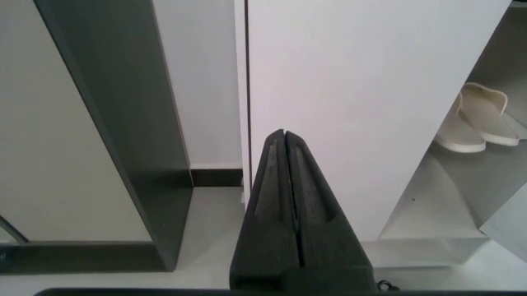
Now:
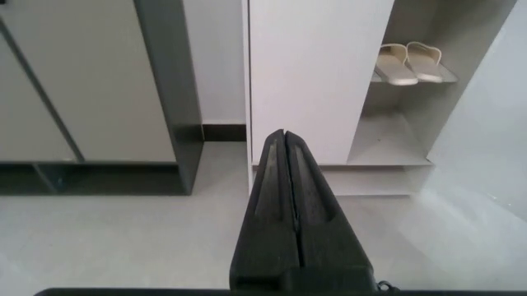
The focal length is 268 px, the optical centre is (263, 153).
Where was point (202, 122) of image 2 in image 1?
[190, 166]
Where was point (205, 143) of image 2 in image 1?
[195, 189]
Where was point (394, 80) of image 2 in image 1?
[453, 145]
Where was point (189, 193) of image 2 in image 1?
[173, 268]
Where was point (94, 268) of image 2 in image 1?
out of view
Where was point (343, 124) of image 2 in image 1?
[379, 201]
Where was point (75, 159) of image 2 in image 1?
[14, 241]
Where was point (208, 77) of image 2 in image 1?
[195, 117]
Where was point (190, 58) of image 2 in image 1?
[170, 97]
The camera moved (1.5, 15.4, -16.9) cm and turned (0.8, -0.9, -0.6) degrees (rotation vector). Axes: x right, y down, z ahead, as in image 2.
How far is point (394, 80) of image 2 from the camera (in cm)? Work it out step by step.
Same point in image 1: (453, 145)
Lens distortion: small
With the camera's turn undone = (453, 145) rotated by (-0.8, 0.9, 0.6) degrees = (459, 151)
Disparity in y = 151 - 80 = 71 px
Pixels from centre = 151 - 153 = -2 px
Depth = (focal length · move down - pixels from centre · move ahead) / disparity = (268 · 15.4 - (-2) · (-16.9)) / 71 = (4127.2 - 33.8) / 71 = 4093.4 / 71 = 57.7 cm
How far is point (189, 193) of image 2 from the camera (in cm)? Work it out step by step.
Same point in image 1: (173, 268)
Lens distortion: small
With the camera's turn undone = (173, 268) rotated by (-0.8, 0.9, 0.6) degrees = (176, 271)
Disparity in y = 271 - 193 = 78 px
Pixels from centre = 271 - 153 = 118 px
Depth = (focal length · move down - pixels from centre · move ahead) / disparity = (268 · 15.4 - 118 · (-16.9)) / 78 = (4127.2 - (-1994.2)) / 78 = 6121.4 / 78 = 78.5 cm
